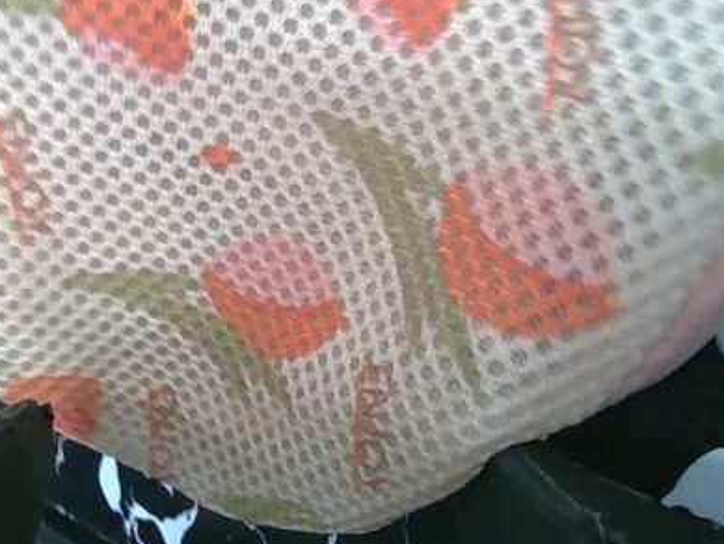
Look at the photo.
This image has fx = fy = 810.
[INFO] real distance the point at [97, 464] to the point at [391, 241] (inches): 6
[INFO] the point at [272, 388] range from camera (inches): 5
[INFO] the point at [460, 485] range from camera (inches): 5
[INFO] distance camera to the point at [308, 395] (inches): 5
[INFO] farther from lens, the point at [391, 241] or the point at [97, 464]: point at [97, 464]
